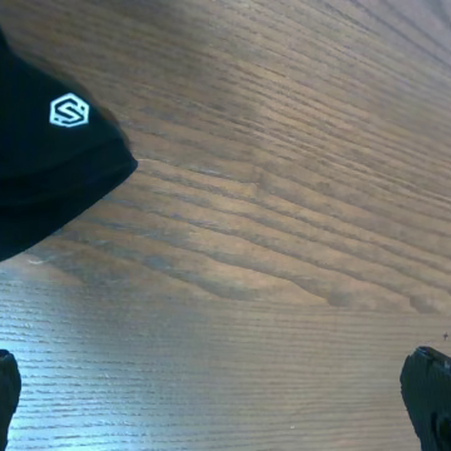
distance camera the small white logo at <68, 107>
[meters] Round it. It's about 0.19 meters away.
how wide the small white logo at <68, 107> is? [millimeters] About 17 millimeters.
